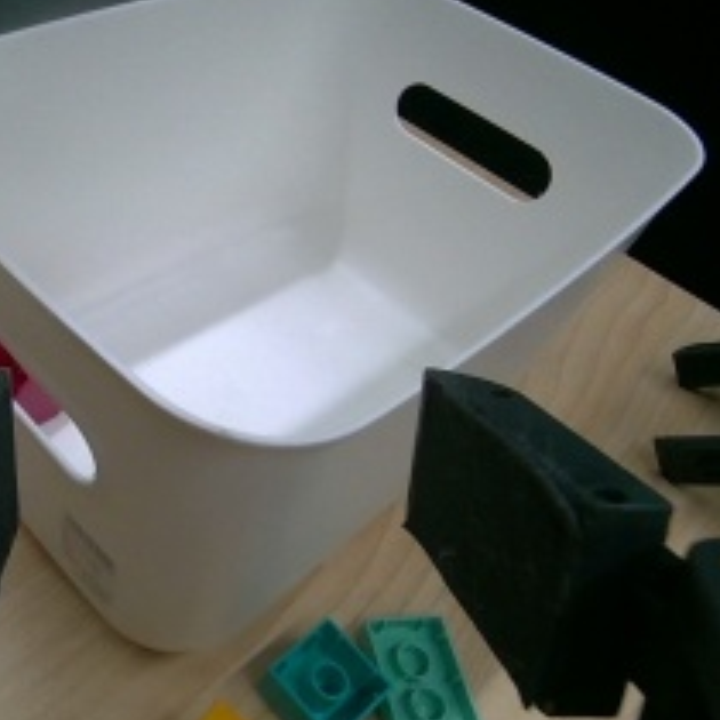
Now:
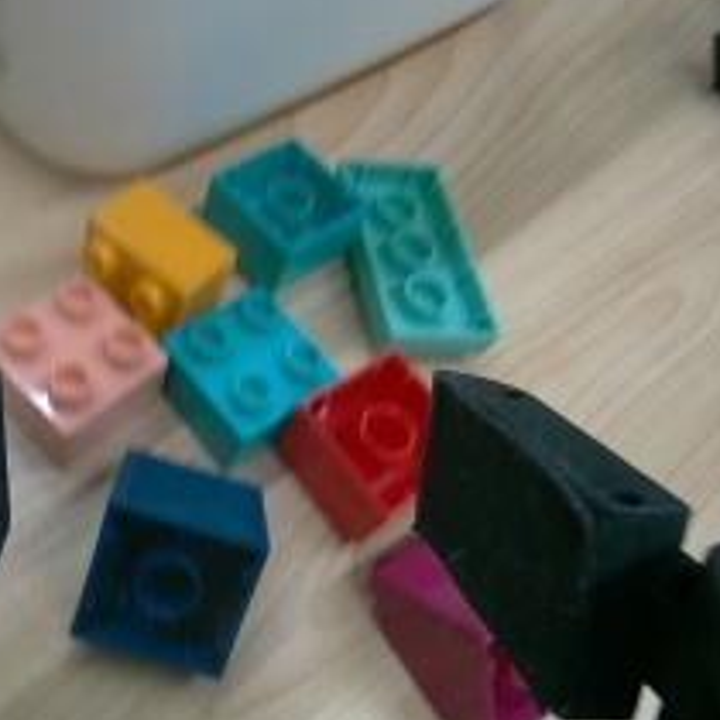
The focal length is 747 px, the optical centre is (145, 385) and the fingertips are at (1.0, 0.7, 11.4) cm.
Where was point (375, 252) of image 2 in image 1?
[398, 705]
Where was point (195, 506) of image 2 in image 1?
out of view
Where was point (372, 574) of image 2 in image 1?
out of view
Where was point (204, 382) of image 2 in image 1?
out of view
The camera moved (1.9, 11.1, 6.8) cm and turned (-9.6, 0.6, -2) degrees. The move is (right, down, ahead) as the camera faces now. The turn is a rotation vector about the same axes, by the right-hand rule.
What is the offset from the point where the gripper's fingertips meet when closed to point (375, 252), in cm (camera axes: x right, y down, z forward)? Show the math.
Same point in image 1: (398, 705)
Lens distortion: small
Corrected for the turn = (398, 705) rotated by (9.6, -0.6, 2) degrees = (367, 573)
Shift in y = 573 - 252 = 321 px
Pixels from centre = 573 - 385 = 188 px
Depth = (focal length * move down - pixels from centre * move ahead) / shift = (747 * 11.1 - 188 * 6.8) / 321 = (8291.7 - 1278.4) / 321 = 7013.3 / 321 = 21.8 cm
Right of the camera = (x - centre x) * depth / focal length = (375 - 145) * 21.8 / 747 = 6.7 cm
Down from the camera = (y - centre y) * depth / focal length = (252 - 385) * 21.8 / 747 = -3.9 cm
Offset = (right, down, depth) - fingertips = (6.7, -3.9, 21.8) - (1.0, 0.7, 11.4) = (5.7, -4.6, 10.4) cm
Would the fingertips close on that exact spot? no
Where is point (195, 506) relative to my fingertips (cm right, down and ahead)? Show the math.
Same point in image 1: out of view, so can't triangulate
Depth ~ 14.6 cm
Right of the camera = (x - centre x) * depth / focal length = (195 - 145) * 14.6 / 747 = 1.0 cm
Down from the camera = (y - centre y) * depth / focal length = (506 - 385) * 14.6 / 747 = 2.4 cm
Offset = (right, down, depth) - fingertips = (1.0, 2.4, 14.6) - (1.0, 0.7, 11.4) = (0.0, 1.7, 3.2) cm
Would the fingertips close on that exact spot? no
